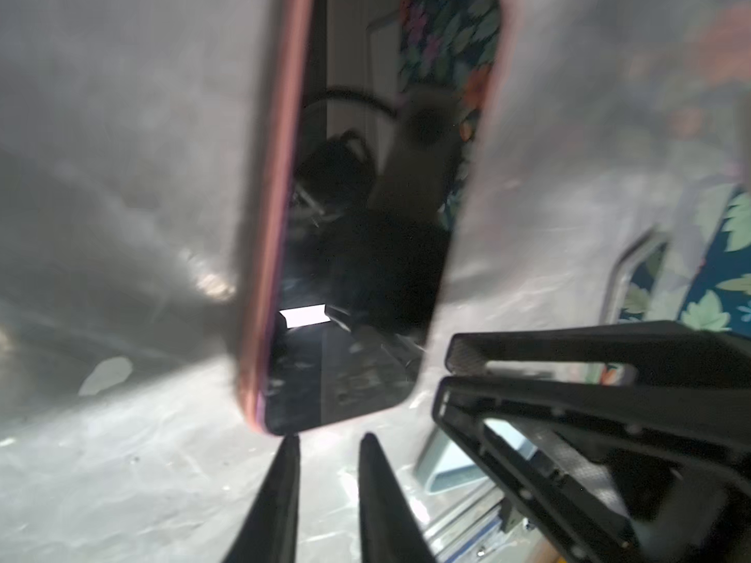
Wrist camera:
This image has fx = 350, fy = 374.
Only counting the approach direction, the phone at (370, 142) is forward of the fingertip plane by 0.048 metres.
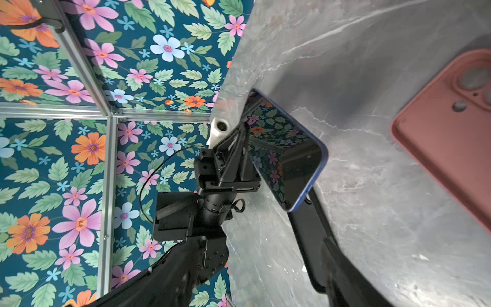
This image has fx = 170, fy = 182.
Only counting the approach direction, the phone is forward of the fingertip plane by 0.084 metres.
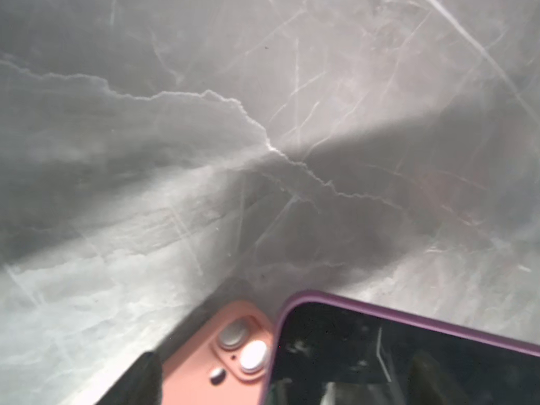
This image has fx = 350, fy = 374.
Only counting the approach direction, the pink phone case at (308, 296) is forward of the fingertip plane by 0.025 metres.
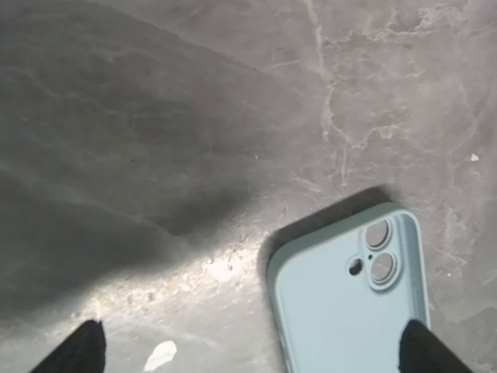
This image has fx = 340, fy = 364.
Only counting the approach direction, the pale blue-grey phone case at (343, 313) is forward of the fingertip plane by 0.048 metres.
